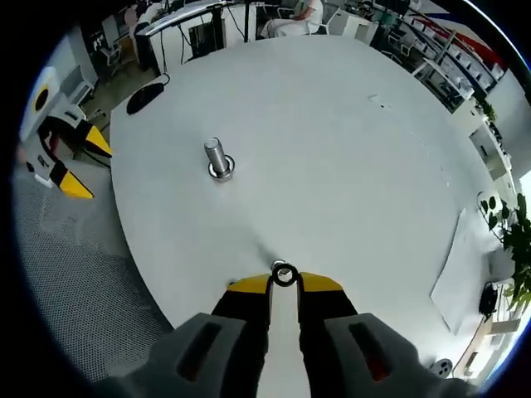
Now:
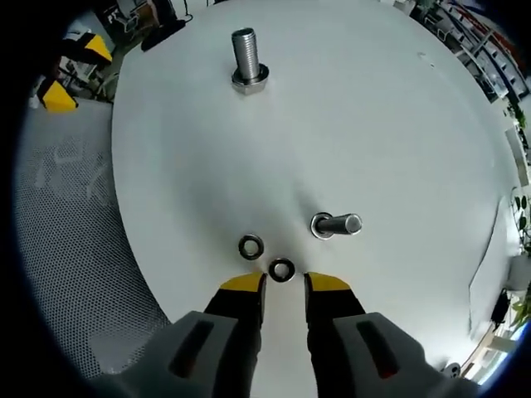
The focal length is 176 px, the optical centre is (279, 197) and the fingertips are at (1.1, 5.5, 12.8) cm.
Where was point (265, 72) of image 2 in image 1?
[232, 163]
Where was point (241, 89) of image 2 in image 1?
[216, 179]
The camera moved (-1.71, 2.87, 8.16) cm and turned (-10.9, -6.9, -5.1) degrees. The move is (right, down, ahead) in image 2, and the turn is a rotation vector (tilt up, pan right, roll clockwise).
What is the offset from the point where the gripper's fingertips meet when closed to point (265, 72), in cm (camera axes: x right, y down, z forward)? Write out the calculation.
Match in image 1: (232, 163)
Lens distortion: too large to triangulate
Depth by eye ≈ 13.6 cm
Right of the camera ≈ -1.3 cm
Down from the camera ≈ -11.9 cm
Offset = (right, down, depth) - fingertips = (-1.3, -11.9, 13.6) - (1.1, 5.5, 12.8) = (-2.4, -17.4, 0.8) cm
Between the fingers? no
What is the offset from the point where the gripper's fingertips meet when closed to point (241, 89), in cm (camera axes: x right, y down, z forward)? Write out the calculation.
Match in image 1: (216, 179)
Lens distortion: too large to triangulate
Depth by eye ≈ 14.3 cm
Right of the camera ≈ -3.6 cm
Down from the camera ≈ -10.4 cm
Offset = (right, down, depth) - fingertips = (-3.6, -10.4, 14.3) - (1.1, 5.5, 12.8) = (-4.7, -15.9, 1.5) cm
Between the fingers? no
